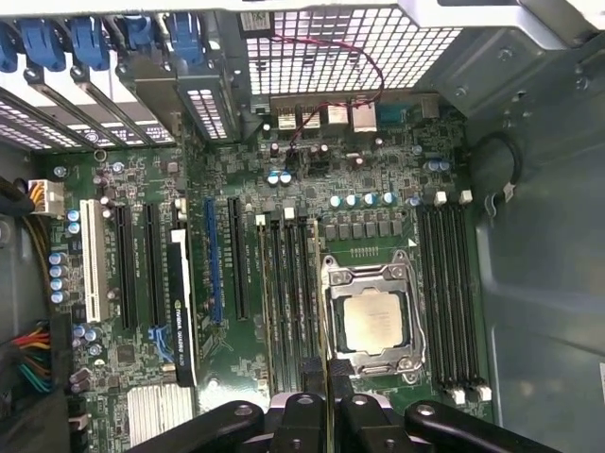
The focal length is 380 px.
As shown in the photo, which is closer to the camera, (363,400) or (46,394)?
(363,400)

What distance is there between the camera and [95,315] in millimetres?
256

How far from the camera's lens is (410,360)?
0.28 metres

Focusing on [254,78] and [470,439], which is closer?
[470,439]

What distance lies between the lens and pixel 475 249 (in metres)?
0.29

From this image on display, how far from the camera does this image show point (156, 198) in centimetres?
27.8

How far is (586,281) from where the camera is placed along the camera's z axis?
19.9 centimetres

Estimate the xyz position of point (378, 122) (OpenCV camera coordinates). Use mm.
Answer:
(60, -85, 289)

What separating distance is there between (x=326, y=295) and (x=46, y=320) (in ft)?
0.63

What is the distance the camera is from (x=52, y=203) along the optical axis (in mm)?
255

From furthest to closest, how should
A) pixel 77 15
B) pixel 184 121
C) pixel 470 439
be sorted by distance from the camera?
pixel 184 121 → pixel 77 15 → pixel 470 439

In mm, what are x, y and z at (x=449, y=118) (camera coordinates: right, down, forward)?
(120, -92, 300)

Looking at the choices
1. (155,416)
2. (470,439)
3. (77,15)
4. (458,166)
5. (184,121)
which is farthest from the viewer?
(458,166)

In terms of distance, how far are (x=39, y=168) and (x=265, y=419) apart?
0.26 m

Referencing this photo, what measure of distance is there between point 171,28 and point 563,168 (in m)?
0.22

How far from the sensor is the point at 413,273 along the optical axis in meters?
0.29

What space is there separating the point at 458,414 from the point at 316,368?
58 mm

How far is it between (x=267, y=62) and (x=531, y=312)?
0.744 feet

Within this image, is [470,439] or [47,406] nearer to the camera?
[470,439]

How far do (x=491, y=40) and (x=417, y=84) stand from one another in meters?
0.07

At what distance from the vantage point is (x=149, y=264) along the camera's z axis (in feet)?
0.89

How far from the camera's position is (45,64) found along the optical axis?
16.4 centimetres

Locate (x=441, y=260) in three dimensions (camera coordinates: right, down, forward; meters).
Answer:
(0.109, 0.022, 0.289)
